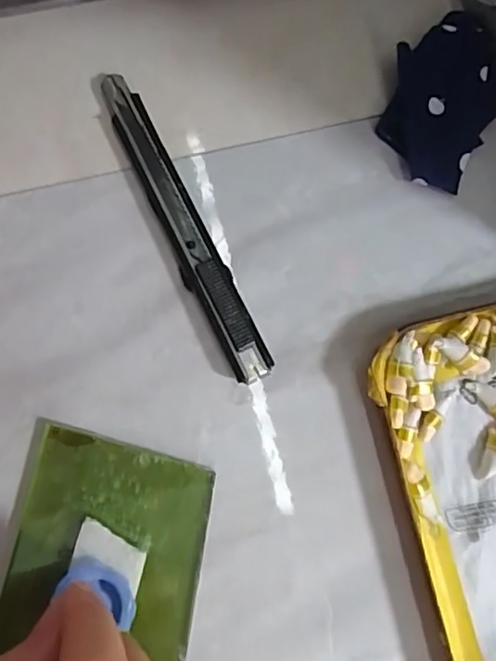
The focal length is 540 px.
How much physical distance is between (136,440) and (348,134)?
15.1 cm

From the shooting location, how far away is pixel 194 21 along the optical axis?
214mm

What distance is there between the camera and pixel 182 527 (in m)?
0.21

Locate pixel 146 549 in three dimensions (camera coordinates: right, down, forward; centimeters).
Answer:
(-3.7, 7.4, 20.2)

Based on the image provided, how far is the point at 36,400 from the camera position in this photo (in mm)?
204

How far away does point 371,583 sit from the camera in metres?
0.22

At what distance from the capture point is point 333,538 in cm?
21.6

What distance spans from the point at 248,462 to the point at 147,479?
0.04m

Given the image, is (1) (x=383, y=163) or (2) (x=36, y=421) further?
(1) (x=383, y=163)

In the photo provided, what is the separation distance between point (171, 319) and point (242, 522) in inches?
3.05

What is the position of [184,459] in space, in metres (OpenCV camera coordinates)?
(-0.025, 0.046, 0.210)

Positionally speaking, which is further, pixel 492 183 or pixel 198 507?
pixel 492 183

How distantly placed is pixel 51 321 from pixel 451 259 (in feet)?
0.53

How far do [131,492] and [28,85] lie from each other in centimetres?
17.1

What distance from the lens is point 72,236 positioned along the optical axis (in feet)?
0.69

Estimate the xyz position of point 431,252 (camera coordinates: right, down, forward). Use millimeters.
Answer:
(73, -33, 226)

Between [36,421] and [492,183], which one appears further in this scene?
[492,183]

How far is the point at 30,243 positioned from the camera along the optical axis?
207 millimetres

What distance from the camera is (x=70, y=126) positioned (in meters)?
0.21

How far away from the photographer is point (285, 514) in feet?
0.70

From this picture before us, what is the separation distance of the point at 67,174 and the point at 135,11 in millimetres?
78
